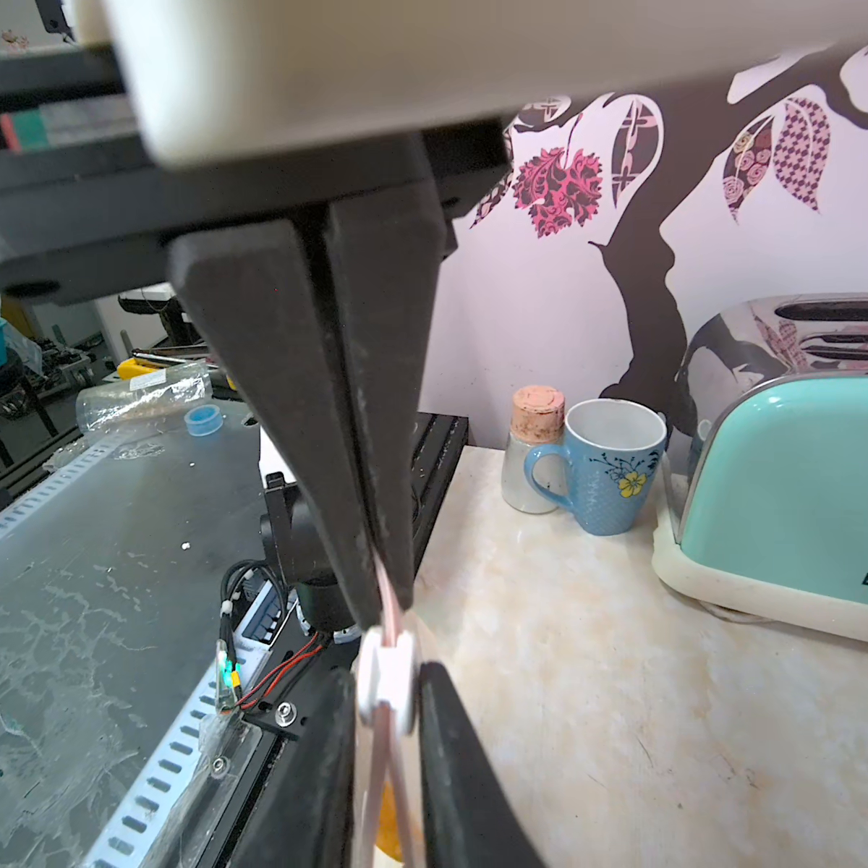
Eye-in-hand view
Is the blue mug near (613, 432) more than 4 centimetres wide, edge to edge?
Yes.
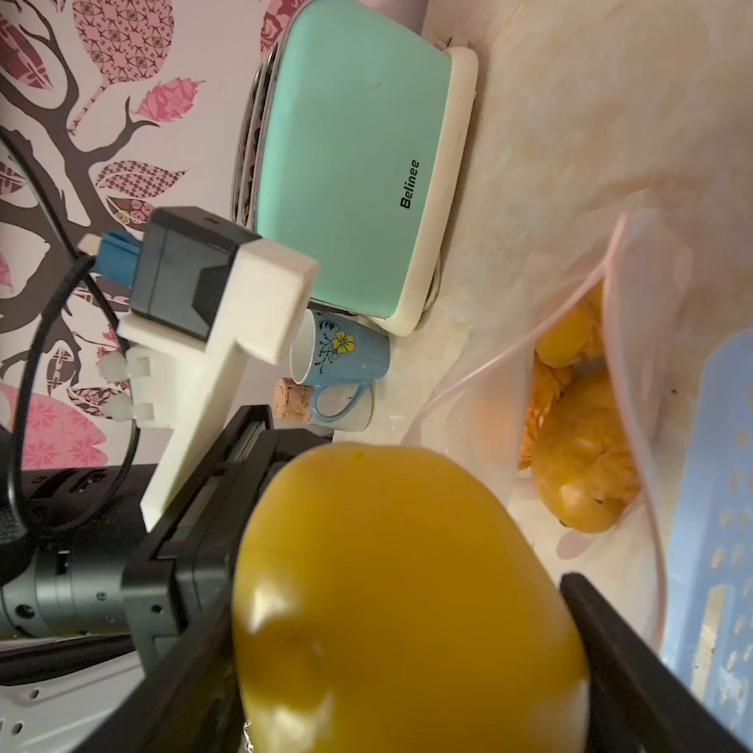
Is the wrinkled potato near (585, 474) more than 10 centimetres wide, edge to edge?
No.
